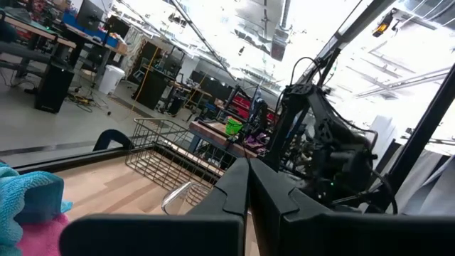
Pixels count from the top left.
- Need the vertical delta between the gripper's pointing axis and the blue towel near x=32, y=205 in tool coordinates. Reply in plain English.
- In the wrist view, the vertical jog that puts the tool tip in line with the blue towel is 4.5 inches down.
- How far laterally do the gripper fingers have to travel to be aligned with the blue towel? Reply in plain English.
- I need to move sideways to line up with the blue towel, and the move is 9.2 inches left.
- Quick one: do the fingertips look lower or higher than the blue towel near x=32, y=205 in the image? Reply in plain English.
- In the image, the fingertips appear higher than the blue towel near x=32, y=205.
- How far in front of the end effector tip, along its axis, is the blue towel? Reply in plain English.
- The approach-axis offset between the TCP and the blue towel is 4.6 inches.
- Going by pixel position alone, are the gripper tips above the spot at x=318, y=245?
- Yes.
